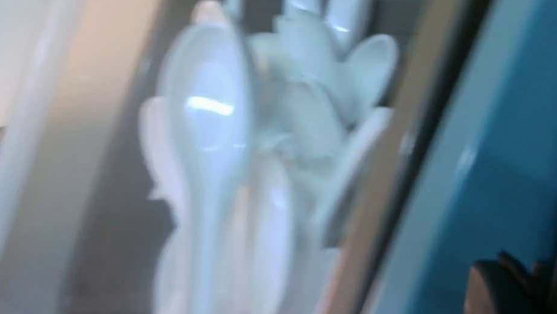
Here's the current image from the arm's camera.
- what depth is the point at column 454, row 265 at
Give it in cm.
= 15.0
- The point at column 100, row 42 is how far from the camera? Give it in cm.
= 32.6
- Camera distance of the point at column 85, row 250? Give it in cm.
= 32.6
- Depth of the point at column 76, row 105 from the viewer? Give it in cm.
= 32.4
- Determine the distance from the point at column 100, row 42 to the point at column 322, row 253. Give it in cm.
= 19.4
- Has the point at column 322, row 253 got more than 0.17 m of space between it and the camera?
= yep
